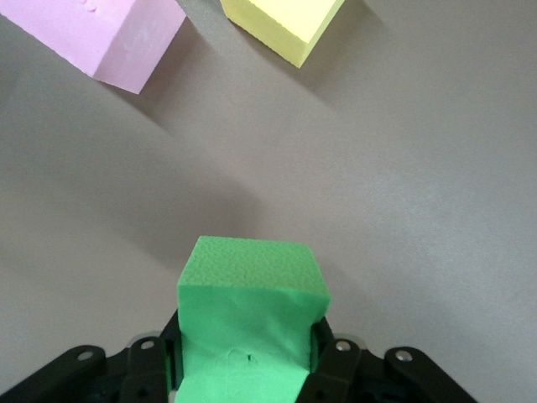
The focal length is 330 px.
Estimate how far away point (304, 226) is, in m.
0.243
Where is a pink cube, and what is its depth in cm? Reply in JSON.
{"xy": [116, 39], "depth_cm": 16.9}
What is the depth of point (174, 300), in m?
0.256
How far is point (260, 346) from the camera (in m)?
0.129
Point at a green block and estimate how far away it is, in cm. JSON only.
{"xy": [254, 295], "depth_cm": 12.4}
